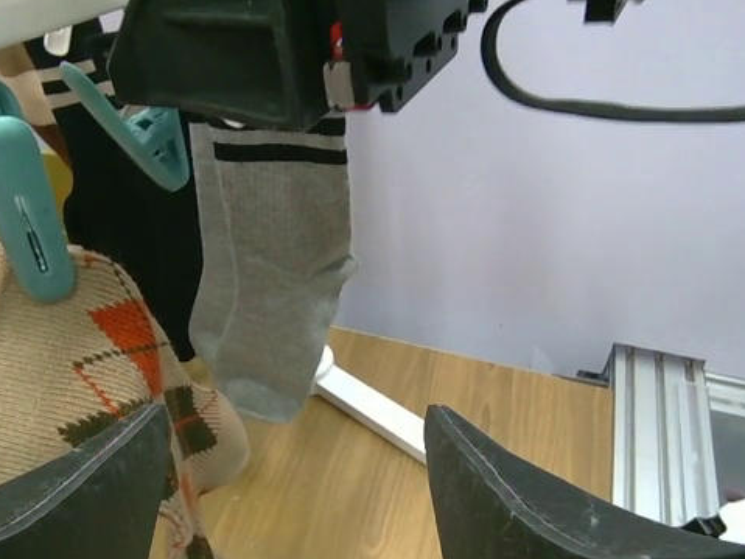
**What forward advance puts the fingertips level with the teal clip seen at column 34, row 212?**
0.05 m

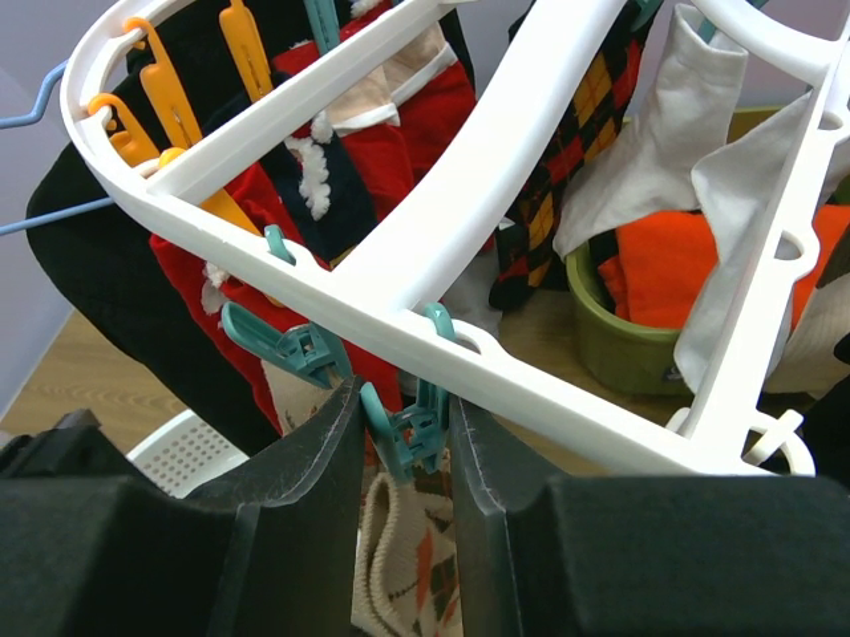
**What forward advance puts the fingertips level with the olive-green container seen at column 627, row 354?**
0.19 m

